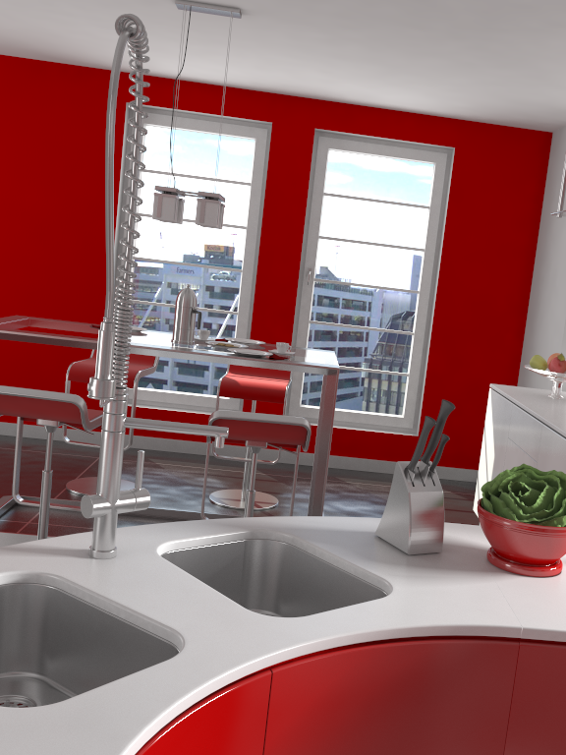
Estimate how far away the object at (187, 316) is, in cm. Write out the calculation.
Edge pixels: (189, 285), (183, 347)
Physical size ≈ 30.6 cm
Apparent size = √((189 - 183)² + (347 - 285)²) = 62 px
Focal length ≈ 870 px
Distance from the camera = focal length × physical size / apparent size = 870 × 30.6 / 62 = 429.4 cm
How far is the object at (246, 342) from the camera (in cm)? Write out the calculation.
Edge pixels: (220, 341), (266, 343)
Physical size ≈ 24.5 cm
Apparent size = √((266 - 220)² + (343 - 341)²) = 46 px
Distance from the camera = focal length × physical size / apparent size = 870 × 24.5 / 46 = 463.4 cm
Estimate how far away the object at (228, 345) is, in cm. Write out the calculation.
Edge pixels: (207, 345), (247, 345)
Physical size ≈ 19.8 cm
Apparent size = 247 - 207 = 40 px
Distance from the camera = focal length × physical size / apparent size = 870 × 19.8 / 40 = 430.6 cm
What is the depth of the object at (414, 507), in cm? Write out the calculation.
Edge pixels: (404, 462), (404, 552)
Physical size ≈ 19.4 cm
Apparent size = 552 - 462 = 90 px
Distance from the camera = focal length × physical size / apparent size = 870 × 19.4 / 90 = 187.5 cm
